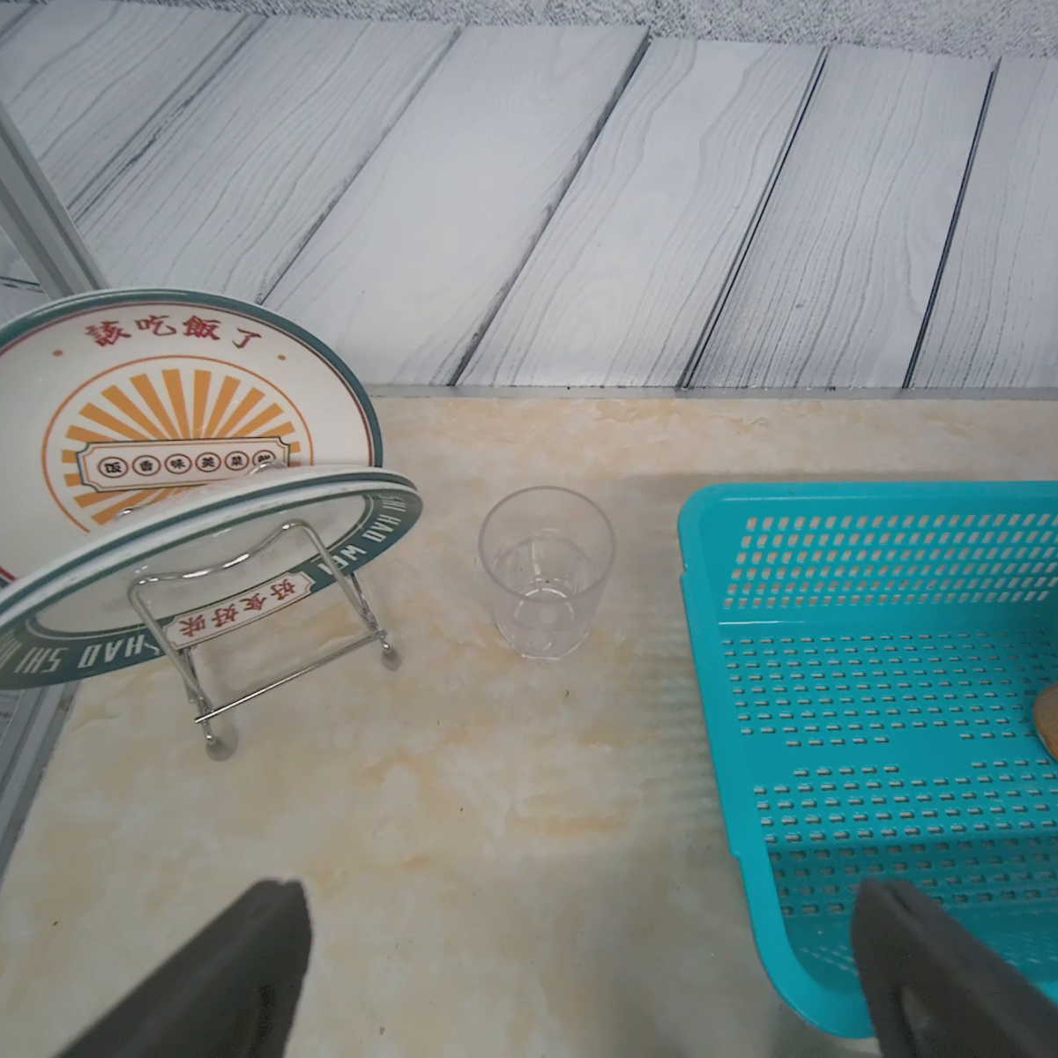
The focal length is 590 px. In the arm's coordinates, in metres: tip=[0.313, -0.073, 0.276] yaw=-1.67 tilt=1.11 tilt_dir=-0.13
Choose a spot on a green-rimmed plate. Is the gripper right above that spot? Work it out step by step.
Green-rimmed plate: at (127, 398)
Going straight down, the gripper lands at: (523, 982)
Error right in the picture ≈ -0.202 m
Error up in the picture ≈ 0.208 m
Picture right, in the arm's axes = (cos(yaw), sin(yaw)) = (cos(-1.67), sin(-1.67)) = (-0.099, -0.995)
Picture up, in the arm's axes = (-sin(yaw), cos(yaw)) = (0.995, -0.099)
Move = error right · picture right + error up · picture up = -0.202 · (-0.099, -0.995) + 0.208 · (0.995, -0.099) = (0.227, 0.180) m
Target = tip + move = (0.313, -0.073) + (0.227, 0.180) = (0.540, 0.107) m
Distance to move = √(0.227² + 0.180²) = 0.290 m
Lined up (within 0.02 m)? 0.290 ≥ 0.02, so no
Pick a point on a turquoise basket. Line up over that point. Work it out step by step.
Turquoise basket: at (891, 611)
Going straight down, the gripper lands at: (523, 982)
Error right in the picture ≈ 0.259 m
Error up in the picture ≈ 0.211 m
Picture right, in the arm's axes = (cos(yaw), sin(yaw)) = (cos(-1.67), sin(-1.67)) = (-0.099, -0.995)
Picture up, in the arm's axes = (-sin(yaw), cos(yaw)) = (0.995, -0.099)
Move = error right · picture right + error up · picture up = 0.259 · (-0.099, -0.995) + 0.211 · (0.995, -0.099) = (0.184, -0.279) m
Target = tip + move = (0.313, -0.073) + (0.184, -0.279) = (0.497, -0.352) m
Distance to move = √(0.184² + (-0.279)²) = 0.334 m
Already lined up (within 0.02 m)? 0.334 ≥ 0.02, so no
